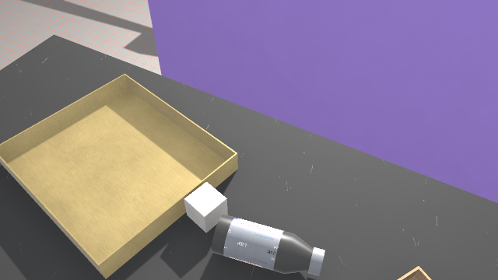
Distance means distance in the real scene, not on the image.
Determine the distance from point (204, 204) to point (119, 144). 0.19 m.
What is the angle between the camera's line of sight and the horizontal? 47 degrees.
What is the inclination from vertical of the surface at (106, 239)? 90 degrees.
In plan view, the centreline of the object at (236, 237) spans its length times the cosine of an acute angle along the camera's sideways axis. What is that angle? 18 degrees.
